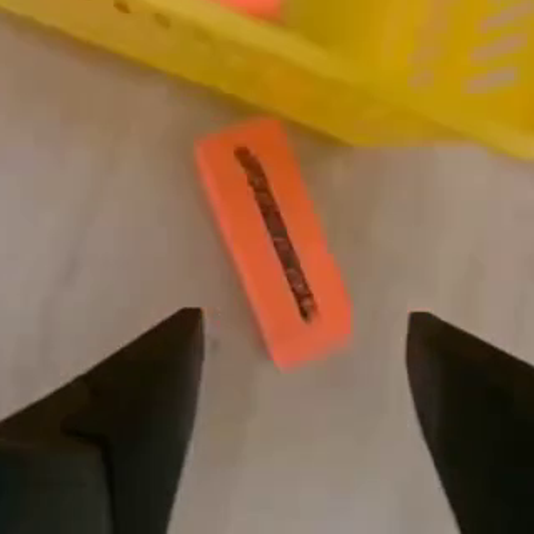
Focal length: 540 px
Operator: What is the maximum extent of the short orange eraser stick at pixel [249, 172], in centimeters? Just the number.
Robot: 6.0
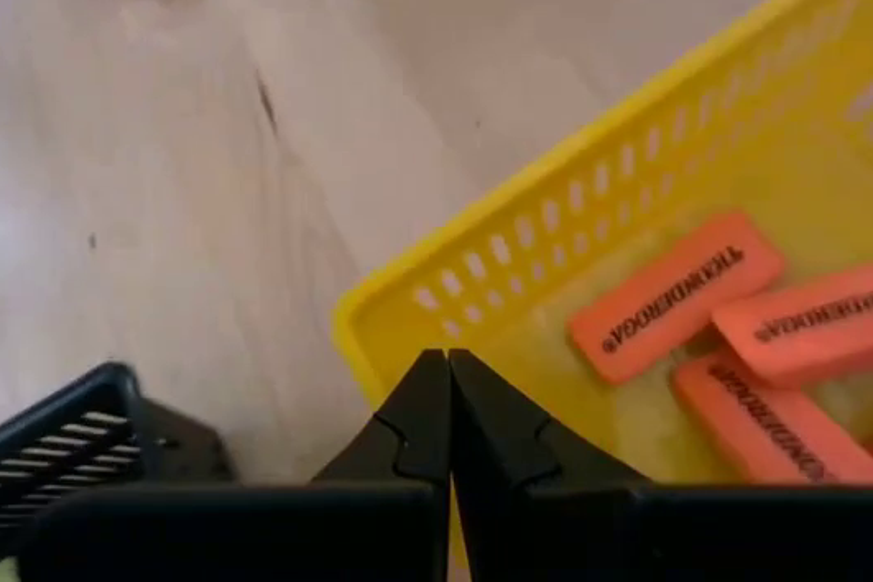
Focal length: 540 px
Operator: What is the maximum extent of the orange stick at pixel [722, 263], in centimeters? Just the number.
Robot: 5.4
